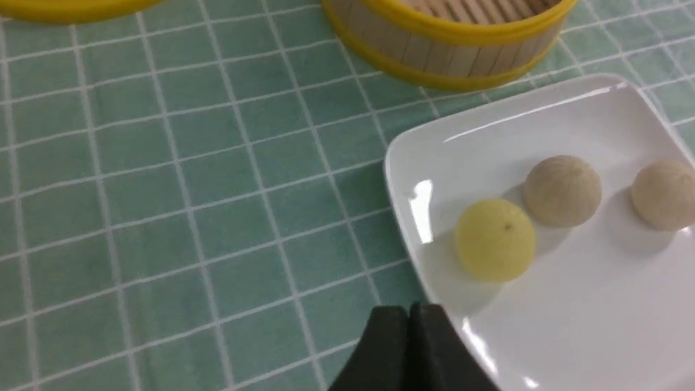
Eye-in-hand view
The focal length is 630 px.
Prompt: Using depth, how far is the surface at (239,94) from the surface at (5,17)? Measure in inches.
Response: 7.1 inches.

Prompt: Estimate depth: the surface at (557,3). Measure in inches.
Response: 20.3 inches.

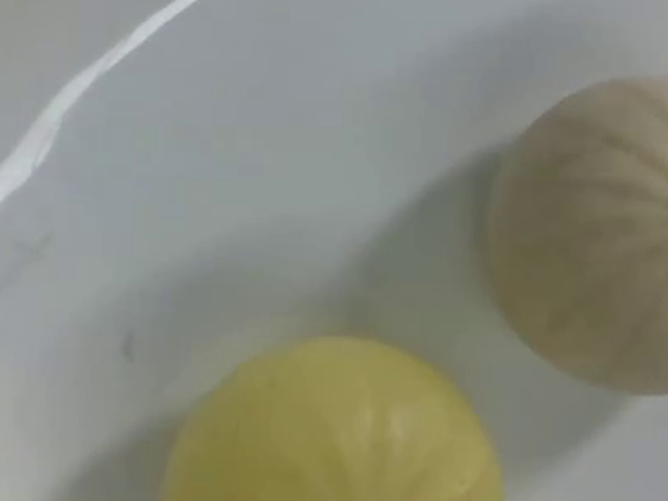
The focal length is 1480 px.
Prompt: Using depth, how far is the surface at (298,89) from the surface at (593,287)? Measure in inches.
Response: 2.3 inches.

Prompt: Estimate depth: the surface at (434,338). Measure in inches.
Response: 9.9 inches.

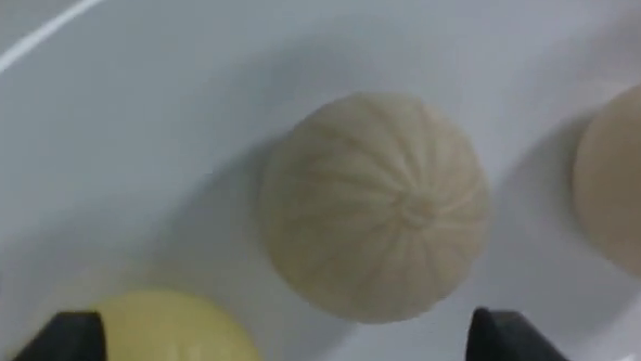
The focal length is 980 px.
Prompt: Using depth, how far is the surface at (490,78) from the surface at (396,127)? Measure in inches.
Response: 2.1 inches.

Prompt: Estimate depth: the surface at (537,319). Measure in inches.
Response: 10.4 inches.

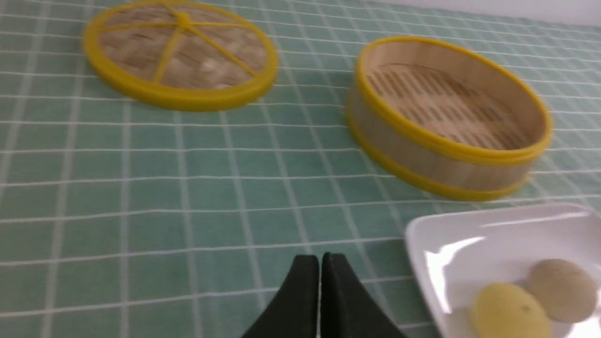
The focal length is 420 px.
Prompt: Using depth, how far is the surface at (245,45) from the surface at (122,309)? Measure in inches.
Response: 13.8 inches.

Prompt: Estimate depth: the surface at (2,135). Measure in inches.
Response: 15.0 inches.

